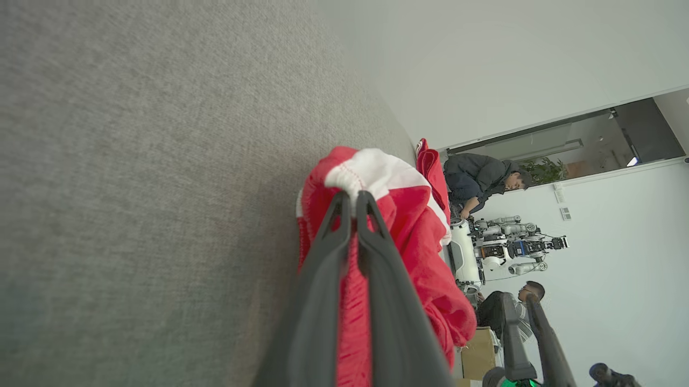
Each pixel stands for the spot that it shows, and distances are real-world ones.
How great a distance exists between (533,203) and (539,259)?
1.255 m

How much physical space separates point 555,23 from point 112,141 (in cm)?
87.9

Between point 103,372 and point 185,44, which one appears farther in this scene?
point 185,44

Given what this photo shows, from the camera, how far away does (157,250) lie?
0.298ft

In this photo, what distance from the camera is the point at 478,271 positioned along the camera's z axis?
2250mm

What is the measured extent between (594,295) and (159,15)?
3612 millimetres

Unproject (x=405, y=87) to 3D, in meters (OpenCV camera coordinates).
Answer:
(0.189, -0.300, 0.812)

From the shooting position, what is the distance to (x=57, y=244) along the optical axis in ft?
0.226

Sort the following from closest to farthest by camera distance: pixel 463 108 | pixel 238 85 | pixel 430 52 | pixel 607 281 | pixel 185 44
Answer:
pixel 185 44, pixel 238 85, pixel 430 52, pixel 463 108, pixel 607 281

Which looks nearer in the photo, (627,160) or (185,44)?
(185,44)

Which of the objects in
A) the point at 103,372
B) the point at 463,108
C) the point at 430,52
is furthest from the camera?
the point at 463,108

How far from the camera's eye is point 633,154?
300.7 cm

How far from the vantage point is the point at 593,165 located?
3.488 metres

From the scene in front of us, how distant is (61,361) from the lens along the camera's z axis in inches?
2.56

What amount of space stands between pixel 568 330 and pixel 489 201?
1474 mm

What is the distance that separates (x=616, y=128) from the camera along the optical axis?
3149mm

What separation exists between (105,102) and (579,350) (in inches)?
141.20

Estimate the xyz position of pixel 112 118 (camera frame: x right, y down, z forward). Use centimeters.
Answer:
(-7.8, -2.2, 8.6)

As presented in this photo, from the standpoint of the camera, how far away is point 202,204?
0.354 ft

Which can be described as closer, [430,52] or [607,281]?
[430,52]

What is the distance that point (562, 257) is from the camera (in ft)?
8.673

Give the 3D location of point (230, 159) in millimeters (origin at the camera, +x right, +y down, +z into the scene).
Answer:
(-54, -12, 124)

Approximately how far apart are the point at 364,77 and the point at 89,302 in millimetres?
342
